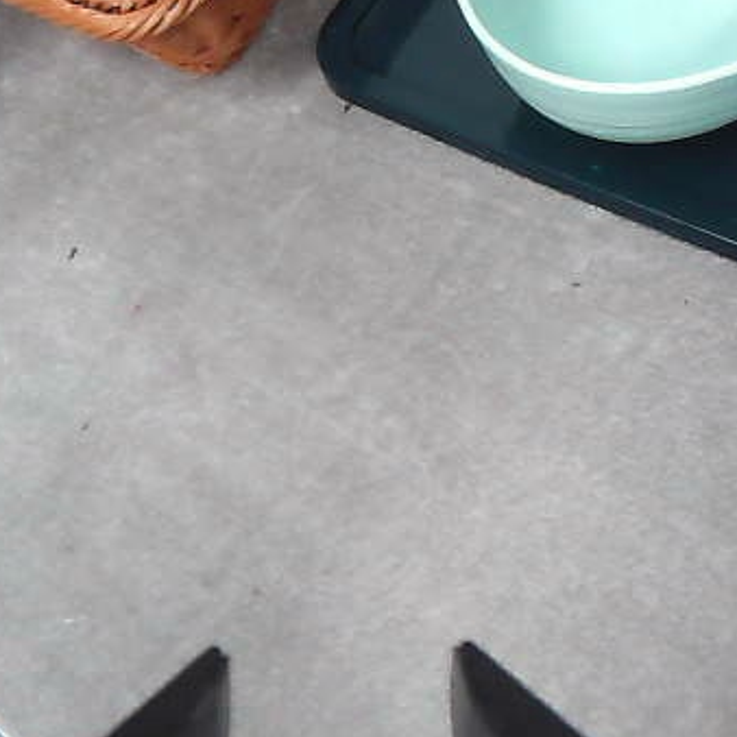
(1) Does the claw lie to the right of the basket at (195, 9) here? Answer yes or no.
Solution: yes
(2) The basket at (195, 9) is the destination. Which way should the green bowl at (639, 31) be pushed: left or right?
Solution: left
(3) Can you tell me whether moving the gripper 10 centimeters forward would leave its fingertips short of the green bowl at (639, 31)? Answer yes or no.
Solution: yes
